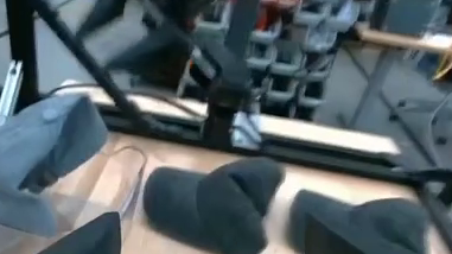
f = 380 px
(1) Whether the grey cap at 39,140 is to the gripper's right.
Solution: no
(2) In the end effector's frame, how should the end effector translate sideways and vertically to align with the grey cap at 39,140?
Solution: left: 14.2 centimeters / down: 5.6 centimeters
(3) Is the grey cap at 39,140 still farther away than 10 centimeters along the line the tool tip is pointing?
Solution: yes
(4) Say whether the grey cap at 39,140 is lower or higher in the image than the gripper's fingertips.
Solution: higher
